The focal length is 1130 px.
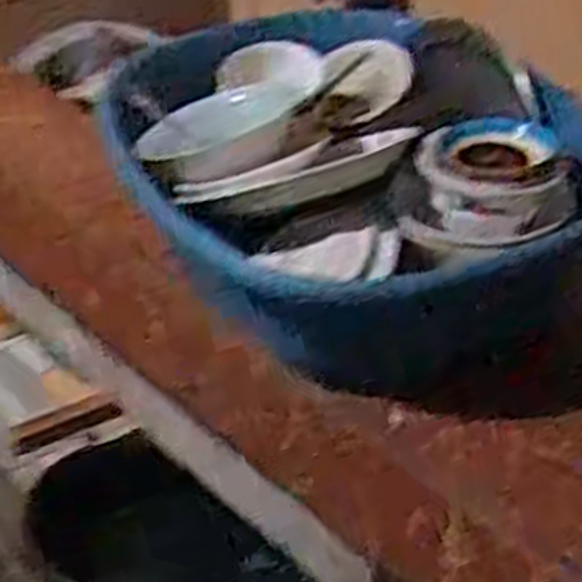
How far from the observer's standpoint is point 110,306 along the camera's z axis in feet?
3.446

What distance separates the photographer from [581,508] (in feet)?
2.584

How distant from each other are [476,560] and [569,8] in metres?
0.739

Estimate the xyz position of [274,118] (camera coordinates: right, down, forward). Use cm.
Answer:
(-1.5, -14.4, 97.2)

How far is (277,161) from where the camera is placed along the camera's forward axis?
38.03 inches

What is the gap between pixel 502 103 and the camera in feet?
3.330

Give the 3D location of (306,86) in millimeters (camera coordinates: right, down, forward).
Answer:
(12, -176, 1012)

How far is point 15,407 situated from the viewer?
2031 millimetres

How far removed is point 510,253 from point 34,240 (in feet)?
1.761

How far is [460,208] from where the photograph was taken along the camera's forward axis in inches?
35.64

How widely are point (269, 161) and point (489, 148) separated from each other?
0.185m

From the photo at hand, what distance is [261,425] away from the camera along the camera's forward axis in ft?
3.107

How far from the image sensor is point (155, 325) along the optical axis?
100.6 centimetres

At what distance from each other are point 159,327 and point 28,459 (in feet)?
2.946

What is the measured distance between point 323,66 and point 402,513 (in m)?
0.431

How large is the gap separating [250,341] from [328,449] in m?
0.109

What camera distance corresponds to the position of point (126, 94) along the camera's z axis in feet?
3.437

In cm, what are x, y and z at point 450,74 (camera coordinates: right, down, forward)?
(14.2, -19.2, 105.4)
